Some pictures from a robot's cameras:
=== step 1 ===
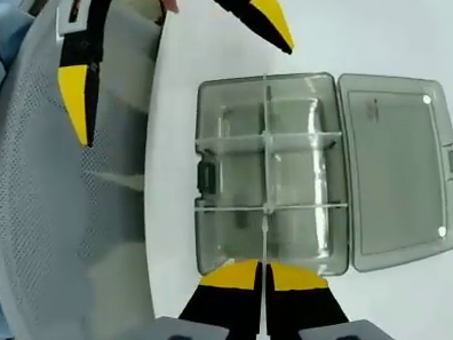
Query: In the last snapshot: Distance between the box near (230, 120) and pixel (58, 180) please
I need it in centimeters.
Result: Approximately 20.2 cm
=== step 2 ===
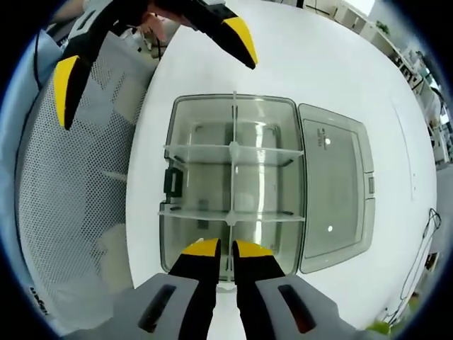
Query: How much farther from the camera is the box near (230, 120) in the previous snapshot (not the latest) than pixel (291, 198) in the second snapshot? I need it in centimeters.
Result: 10.4 cm
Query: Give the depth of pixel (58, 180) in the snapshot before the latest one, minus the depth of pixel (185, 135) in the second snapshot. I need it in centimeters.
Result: 5.9 cm
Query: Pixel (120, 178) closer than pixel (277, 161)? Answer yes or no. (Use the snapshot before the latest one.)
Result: No
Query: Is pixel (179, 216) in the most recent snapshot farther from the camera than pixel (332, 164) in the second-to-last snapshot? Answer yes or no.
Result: No
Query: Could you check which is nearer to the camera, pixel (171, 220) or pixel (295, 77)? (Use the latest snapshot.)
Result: Pixel (171, 220)
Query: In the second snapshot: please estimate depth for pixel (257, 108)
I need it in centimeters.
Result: Approximately 13.7 cm
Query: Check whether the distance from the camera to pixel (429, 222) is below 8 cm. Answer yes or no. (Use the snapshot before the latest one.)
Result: No
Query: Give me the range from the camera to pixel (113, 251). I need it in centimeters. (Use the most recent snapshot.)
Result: Approximately 15.0 cm
